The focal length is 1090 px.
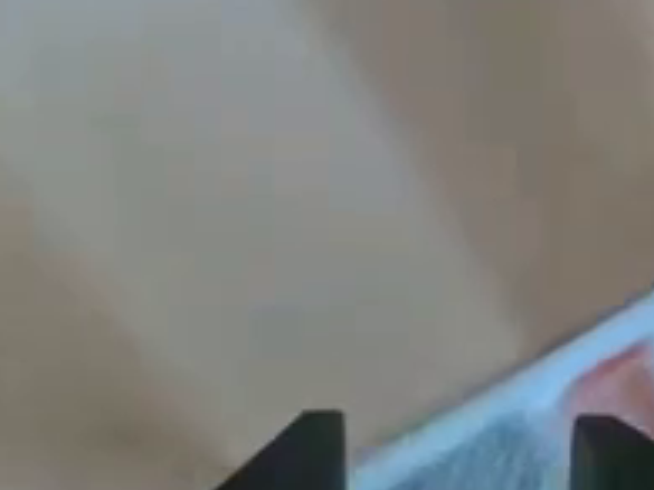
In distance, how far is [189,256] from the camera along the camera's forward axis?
0.495ft

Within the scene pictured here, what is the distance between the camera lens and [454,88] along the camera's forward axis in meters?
0.157

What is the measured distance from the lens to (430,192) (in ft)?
0.517

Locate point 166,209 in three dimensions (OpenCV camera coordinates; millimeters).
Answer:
(-22, -5, 150)

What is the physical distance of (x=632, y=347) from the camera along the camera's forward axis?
0.166 meters

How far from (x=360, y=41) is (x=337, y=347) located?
1.70 inches

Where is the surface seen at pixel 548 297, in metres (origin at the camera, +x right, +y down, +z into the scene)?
(0.033, 0.008, 0.163)

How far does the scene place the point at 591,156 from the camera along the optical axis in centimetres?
16.3

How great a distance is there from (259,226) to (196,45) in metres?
0.026

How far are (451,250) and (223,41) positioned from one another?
0.144ft

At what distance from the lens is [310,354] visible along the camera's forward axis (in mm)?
156

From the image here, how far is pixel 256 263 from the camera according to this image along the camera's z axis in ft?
0.502

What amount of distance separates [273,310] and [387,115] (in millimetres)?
32

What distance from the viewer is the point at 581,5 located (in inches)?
6.32

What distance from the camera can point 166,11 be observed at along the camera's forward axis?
147 mm

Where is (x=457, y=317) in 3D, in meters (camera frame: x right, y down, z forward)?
(0.019, 0.011, 0.160)
